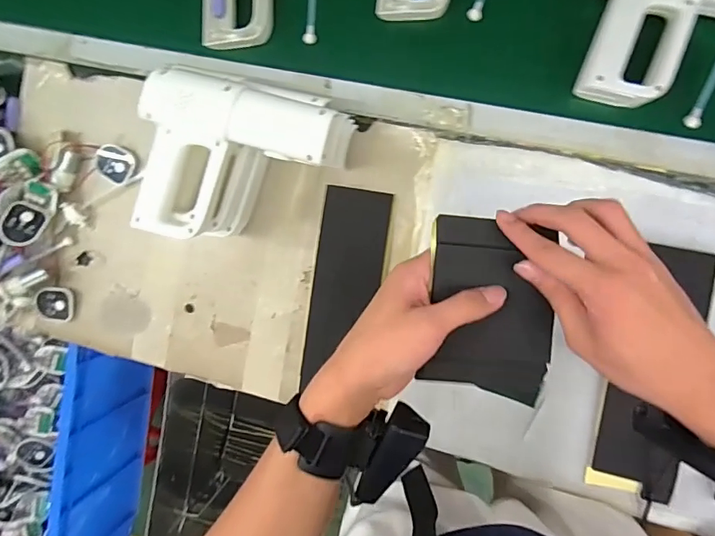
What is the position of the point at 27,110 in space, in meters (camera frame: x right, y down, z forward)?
(-0.487, -0.235, 0.696)

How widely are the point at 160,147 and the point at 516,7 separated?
55.7cm

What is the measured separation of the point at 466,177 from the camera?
0.584 metres

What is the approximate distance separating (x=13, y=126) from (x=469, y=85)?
705 mm

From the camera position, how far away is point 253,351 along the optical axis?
68.3cm

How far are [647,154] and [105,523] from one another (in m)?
1.090

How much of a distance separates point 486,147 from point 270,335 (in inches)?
15.25

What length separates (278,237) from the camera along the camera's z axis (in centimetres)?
65.0

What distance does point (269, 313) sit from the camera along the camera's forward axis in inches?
26.60

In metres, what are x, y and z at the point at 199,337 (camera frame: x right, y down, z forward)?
(-0.229, 0.098, 0.708)

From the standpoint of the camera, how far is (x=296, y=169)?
0.614 metres

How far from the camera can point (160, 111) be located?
507mm

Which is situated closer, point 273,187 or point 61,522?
point 273,187

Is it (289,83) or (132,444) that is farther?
(132,444)

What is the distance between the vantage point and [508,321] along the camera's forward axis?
616 millimetres

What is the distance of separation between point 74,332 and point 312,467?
562mm

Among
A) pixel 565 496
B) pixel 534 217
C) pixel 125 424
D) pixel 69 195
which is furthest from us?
pixel 125 424

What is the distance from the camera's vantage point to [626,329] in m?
0.279

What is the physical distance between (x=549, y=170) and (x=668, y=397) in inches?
13.72

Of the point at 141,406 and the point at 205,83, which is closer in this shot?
the point at 205,83

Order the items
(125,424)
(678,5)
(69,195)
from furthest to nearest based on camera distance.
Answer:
(125,424) → (69,195) → (678,5)

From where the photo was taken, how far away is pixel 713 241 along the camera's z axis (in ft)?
1.740

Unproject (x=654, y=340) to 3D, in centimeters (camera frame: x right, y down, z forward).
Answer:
(17.4, 4.2, 27.2)
